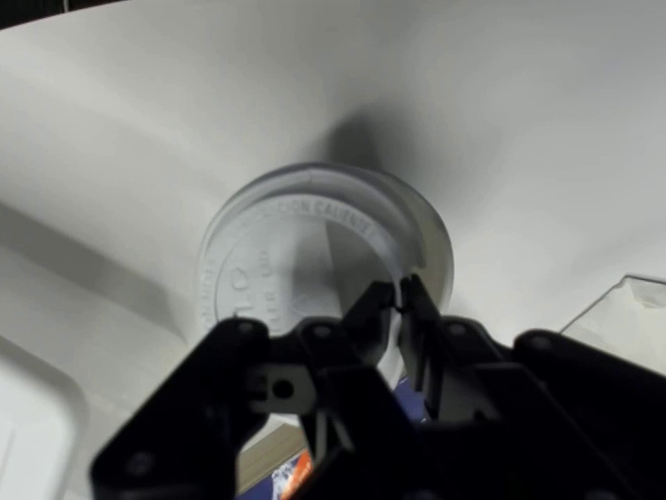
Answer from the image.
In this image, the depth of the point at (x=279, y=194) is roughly 18 centimetres.
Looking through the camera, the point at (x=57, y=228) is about 31 centimetres away.
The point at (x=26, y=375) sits 19 centimetres from the camera.
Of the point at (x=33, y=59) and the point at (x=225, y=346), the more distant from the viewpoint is the point at (x=33, y=59).
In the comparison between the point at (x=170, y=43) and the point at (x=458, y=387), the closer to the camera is the point at (x=458, y=387).
